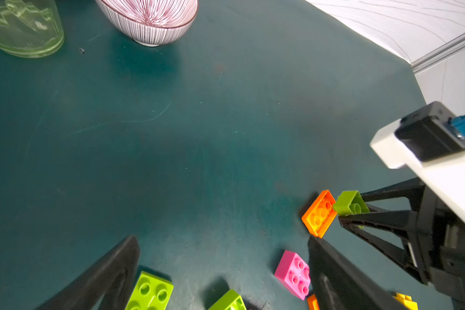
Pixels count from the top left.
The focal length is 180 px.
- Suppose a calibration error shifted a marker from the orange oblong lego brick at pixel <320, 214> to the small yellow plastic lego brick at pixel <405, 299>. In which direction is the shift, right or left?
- right
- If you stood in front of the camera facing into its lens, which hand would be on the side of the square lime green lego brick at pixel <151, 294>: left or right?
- right
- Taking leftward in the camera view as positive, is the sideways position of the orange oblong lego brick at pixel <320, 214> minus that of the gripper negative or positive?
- negative
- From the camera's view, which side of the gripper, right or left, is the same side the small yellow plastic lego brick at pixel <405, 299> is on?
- right
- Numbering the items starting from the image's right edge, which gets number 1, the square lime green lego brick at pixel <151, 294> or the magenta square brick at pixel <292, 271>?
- the magenta square brick
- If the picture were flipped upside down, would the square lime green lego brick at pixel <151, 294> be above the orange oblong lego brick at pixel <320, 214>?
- yes
